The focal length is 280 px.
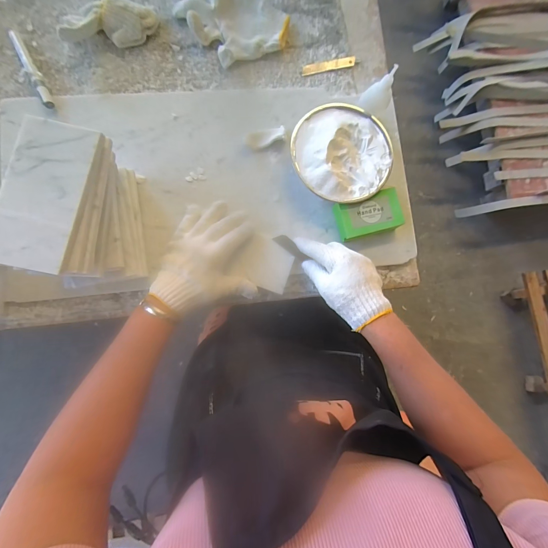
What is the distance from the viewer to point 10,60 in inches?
16.87

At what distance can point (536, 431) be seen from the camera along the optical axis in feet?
4.374

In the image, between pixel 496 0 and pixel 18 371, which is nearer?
pixel 18 371

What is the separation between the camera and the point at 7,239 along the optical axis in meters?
0.271

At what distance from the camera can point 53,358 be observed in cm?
106.5

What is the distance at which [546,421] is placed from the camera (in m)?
1.328

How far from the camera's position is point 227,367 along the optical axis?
0.448 metres

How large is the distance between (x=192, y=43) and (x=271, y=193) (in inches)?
11.16

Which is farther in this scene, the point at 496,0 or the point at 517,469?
the point at 496,0

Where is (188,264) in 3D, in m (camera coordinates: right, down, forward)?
(-0.108, -0.012, 0.353)

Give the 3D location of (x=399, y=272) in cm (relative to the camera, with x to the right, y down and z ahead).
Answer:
(20.4, -0.2, 45.7)

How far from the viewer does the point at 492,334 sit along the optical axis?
1.388 m

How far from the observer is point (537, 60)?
1.153 m

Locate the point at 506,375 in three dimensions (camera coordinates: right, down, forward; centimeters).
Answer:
(113.3, 49.3, 136.9)

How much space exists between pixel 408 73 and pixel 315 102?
1.230 m

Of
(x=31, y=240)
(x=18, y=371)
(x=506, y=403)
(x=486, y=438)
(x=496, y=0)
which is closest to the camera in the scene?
(x=31, y=240)

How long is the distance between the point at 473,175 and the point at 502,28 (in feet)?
1.951

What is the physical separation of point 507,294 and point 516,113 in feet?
2.678

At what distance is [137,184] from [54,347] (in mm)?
997

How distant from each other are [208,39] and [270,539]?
0.613m

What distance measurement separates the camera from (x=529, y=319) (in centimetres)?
134.5

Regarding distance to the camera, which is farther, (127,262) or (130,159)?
(130,159)

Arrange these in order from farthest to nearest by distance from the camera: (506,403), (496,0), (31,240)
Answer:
(506,403) > (496,0) > (31,240)
